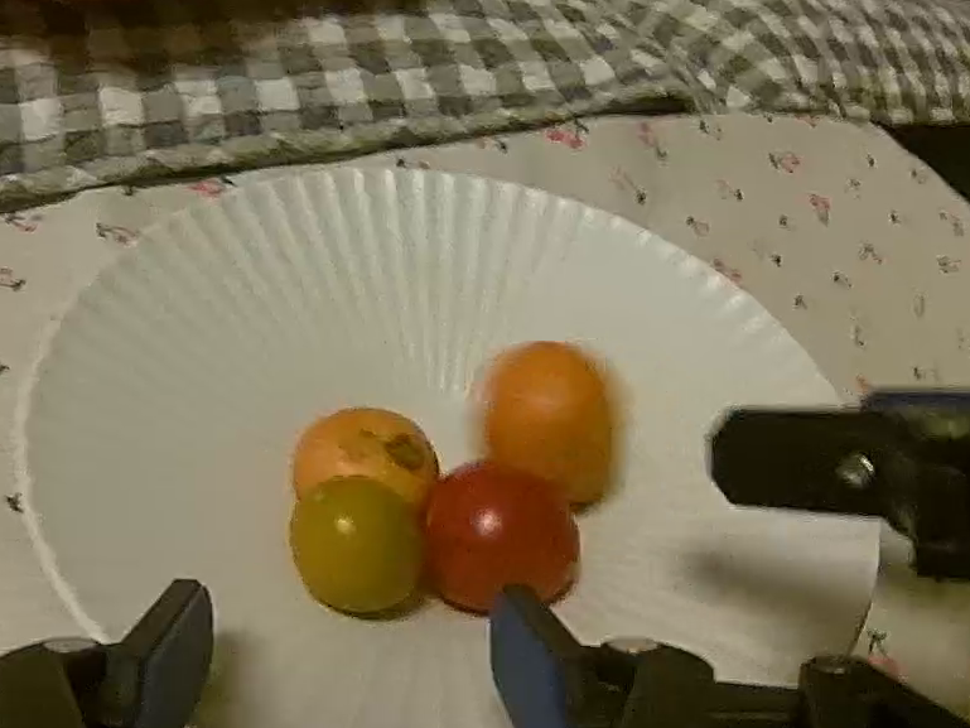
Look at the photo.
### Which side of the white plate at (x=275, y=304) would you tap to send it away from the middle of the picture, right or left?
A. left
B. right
B

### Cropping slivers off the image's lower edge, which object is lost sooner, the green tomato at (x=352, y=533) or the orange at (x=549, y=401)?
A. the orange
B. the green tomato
B

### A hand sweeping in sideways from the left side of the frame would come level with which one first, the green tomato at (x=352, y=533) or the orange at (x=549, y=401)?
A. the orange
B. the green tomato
B

